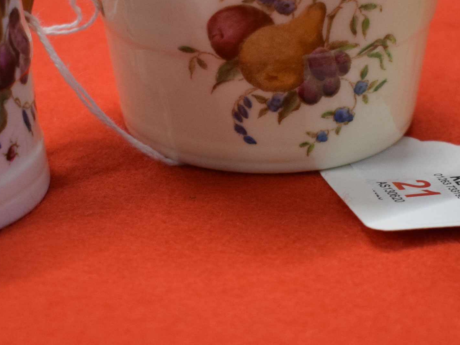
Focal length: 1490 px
please estimate depth for the white string
Roughly is fine.
337 millimetres
Along the viewing direction, how far away is the white paper auction tag? Roughly is fine.
329 millimetres
I'd like the distance from the camera to the spot at pixel x=369, y=134. Roughly is fine.
340 millimetres
What depth would a depth sensor at the camera report for the spot at pixel x=340, y=232? Roughly is fine.
312 millimetres
